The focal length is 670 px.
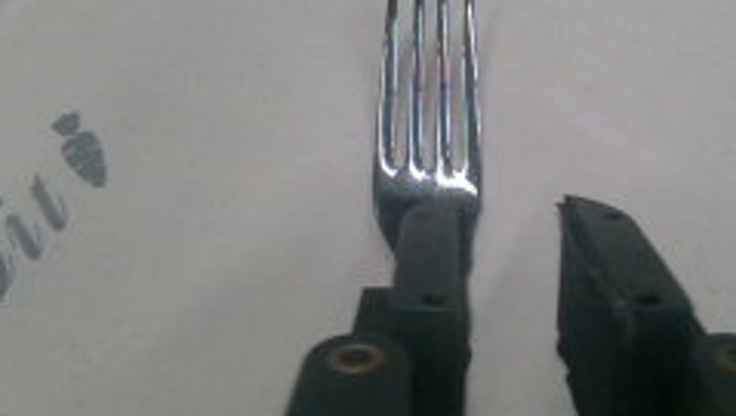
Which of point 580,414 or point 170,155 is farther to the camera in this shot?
point 170,155

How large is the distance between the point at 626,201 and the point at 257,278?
8.4 centimetres

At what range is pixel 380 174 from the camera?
15.3cm

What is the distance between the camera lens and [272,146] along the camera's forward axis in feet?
0.513

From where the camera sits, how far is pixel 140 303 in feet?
0.485

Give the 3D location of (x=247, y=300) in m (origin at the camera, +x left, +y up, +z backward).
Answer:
(0.025, -0.020, -0.146)

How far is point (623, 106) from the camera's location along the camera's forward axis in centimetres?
15.4

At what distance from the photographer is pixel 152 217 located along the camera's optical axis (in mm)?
153

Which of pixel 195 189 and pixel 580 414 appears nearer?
pixel 580 414

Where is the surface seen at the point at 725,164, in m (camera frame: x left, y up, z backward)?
(-0.084, 0.010, -0.148)

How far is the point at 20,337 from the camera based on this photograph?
148 millimetres

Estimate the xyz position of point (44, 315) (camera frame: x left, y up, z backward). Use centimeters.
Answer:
(6.8, -2.3, -14.9)

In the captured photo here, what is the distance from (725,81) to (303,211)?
106 mm

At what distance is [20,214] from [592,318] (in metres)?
0.128

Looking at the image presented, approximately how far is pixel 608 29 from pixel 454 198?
59 mm

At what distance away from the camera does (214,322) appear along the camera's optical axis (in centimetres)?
14.6

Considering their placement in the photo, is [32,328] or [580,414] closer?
[580,414]

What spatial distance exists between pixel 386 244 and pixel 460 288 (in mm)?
62

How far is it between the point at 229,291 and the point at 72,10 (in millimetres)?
81

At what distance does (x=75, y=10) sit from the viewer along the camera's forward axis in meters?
0.170

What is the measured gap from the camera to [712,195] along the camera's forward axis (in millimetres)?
146
